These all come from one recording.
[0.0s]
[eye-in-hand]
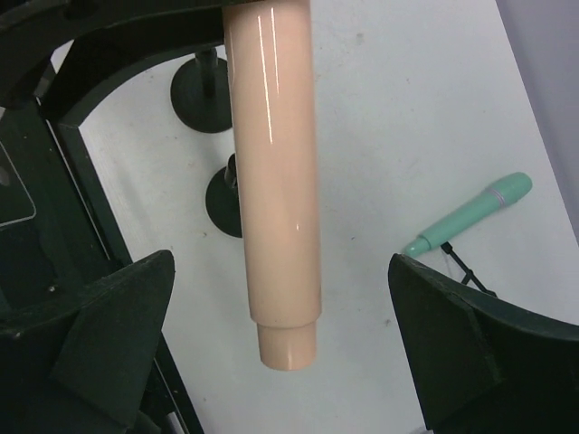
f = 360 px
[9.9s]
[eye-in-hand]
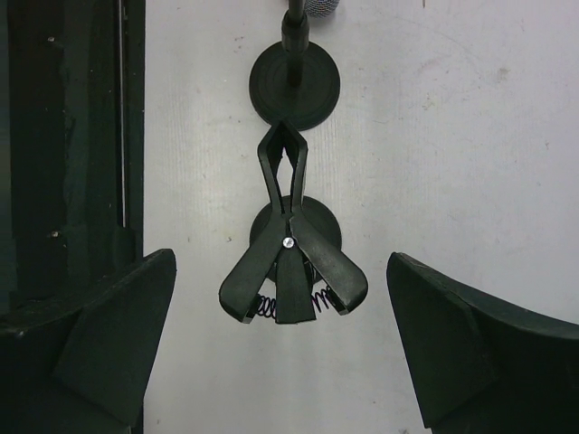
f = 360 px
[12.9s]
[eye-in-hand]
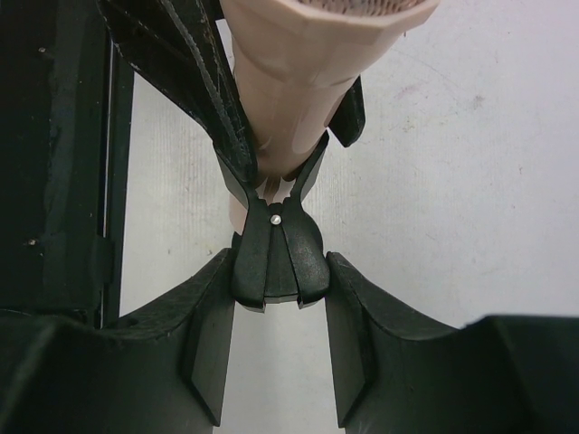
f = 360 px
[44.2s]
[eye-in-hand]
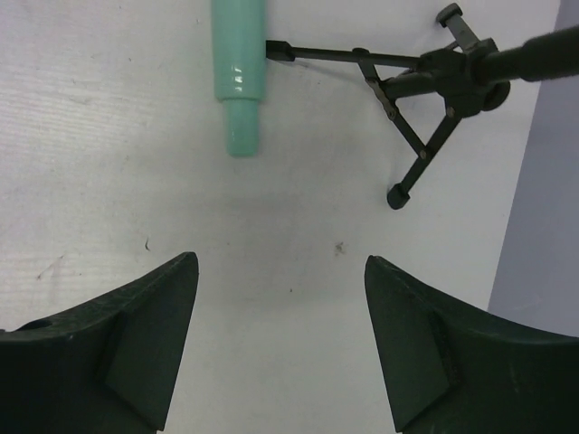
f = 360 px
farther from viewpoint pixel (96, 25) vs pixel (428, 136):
pixel (428, 136)
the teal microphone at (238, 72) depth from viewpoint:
207 millimeters
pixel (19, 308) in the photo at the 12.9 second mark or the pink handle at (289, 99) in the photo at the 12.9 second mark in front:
the pink handle at (289, 99) in the photo at the 12.9 second mark
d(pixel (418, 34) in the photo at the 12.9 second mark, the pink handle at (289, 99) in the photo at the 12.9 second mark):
451 millimeters
